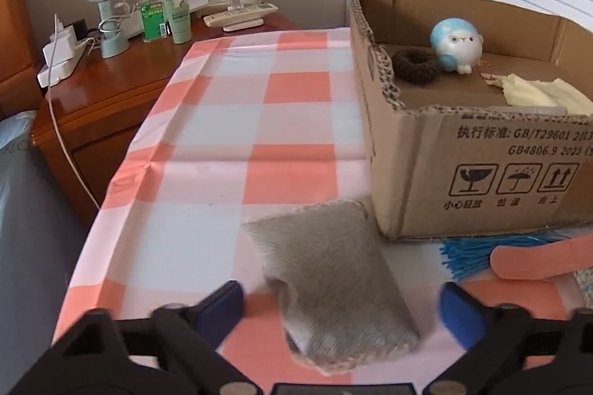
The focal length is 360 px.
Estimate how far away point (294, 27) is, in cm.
57.7
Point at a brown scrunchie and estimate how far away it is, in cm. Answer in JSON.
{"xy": [414, 65], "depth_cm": 26.3}
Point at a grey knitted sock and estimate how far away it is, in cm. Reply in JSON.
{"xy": [338, 273], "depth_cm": 14.2}
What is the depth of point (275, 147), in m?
0.234
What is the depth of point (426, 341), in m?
0.145
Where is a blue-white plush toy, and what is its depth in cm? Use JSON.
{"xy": [457, 46], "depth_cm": 26.9}
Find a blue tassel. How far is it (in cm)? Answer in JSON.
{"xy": [472, 257], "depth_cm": 17.1}
